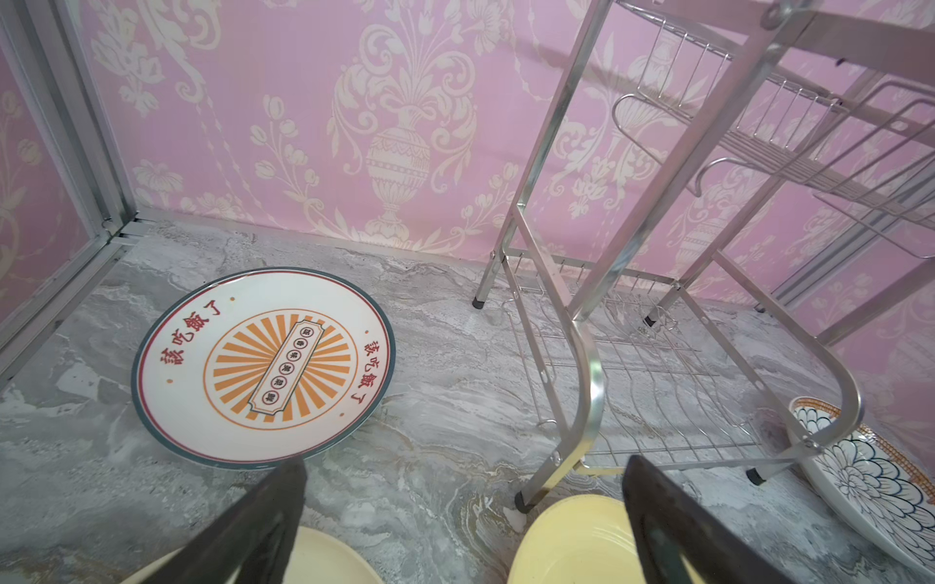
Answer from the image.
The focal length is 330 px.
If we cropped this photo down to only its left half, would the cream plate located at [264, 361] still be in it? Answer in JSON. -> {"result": "yes"}
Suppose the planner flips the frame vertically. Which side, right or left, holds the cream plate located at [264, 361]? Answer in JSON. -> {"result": "left"}
